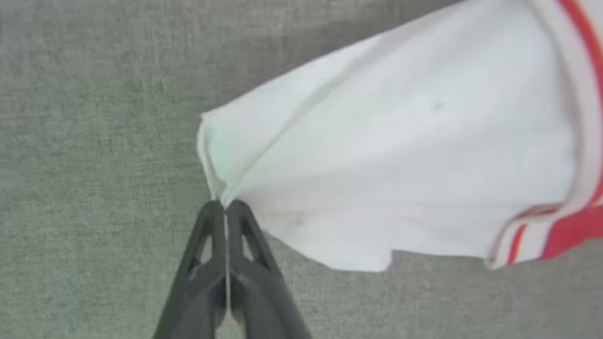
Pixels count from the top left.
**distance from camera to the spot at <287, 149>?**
Its depth is about 0.111 m.

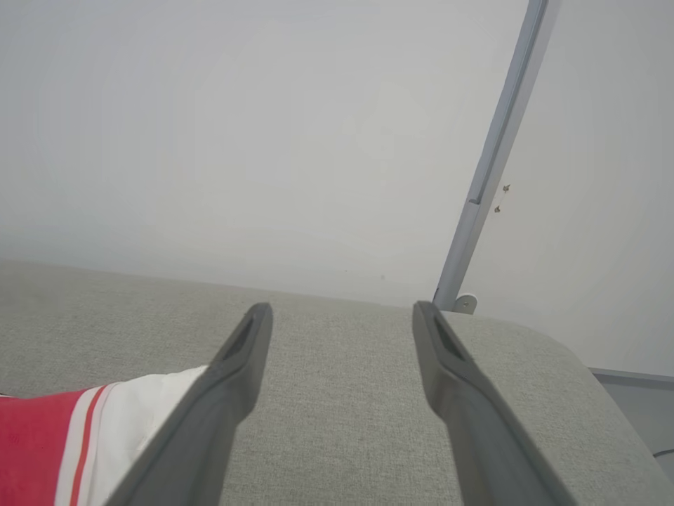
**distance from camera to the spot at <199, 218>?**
Its depth is about 0.564 m.

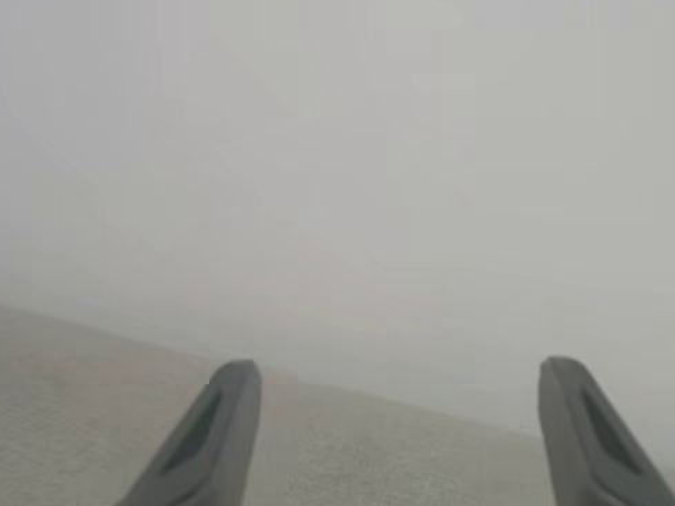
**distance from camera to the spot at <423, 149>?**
Its depth is about 0.532 m.

